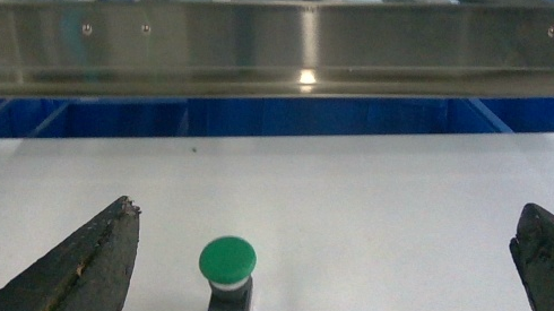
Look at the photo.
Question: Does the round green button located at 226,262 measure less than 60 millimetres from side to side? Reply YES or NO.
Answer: YES

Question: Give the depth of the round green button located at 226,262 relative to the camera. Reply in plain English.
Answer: It's roughly 294 millimetres from the lens.

